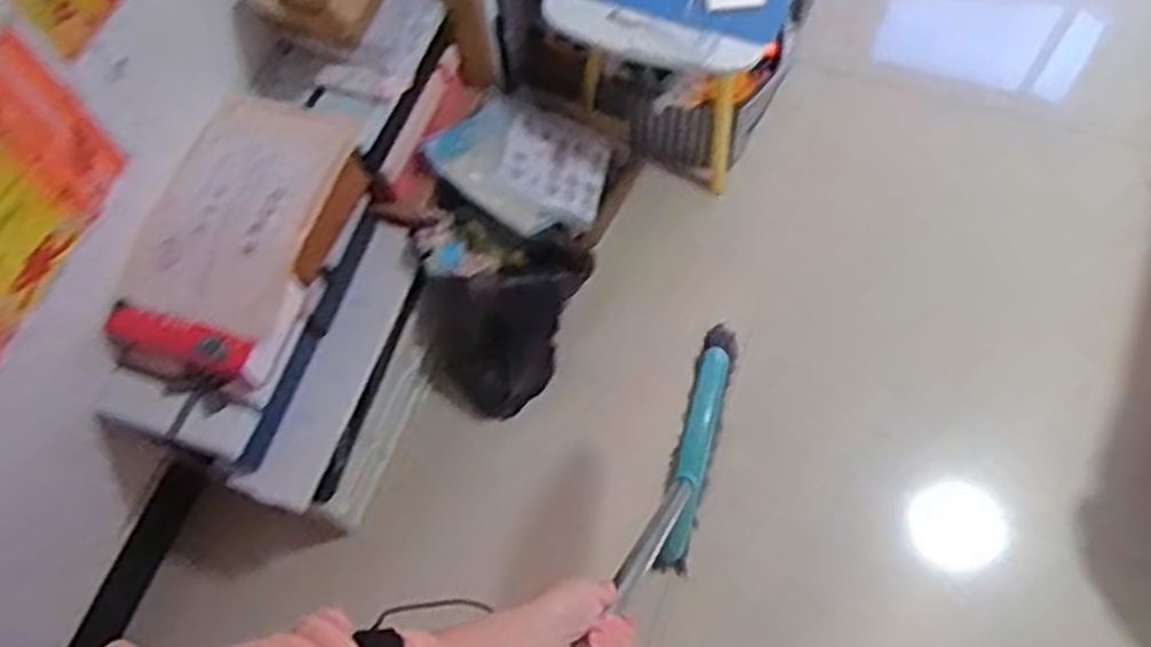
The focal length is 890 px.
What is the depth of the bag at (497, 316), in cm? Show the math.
Edge pixels: (522, 240), (521, 410)
True size ~ 27.6 cm
Size in pixels = sqrt((522 - 521)**2 + (410 - 240)**2) = 170 px
Distance from the camera = focal length * true size / size in pixels = 890 * 27.6 / 170 = 144.5 cm
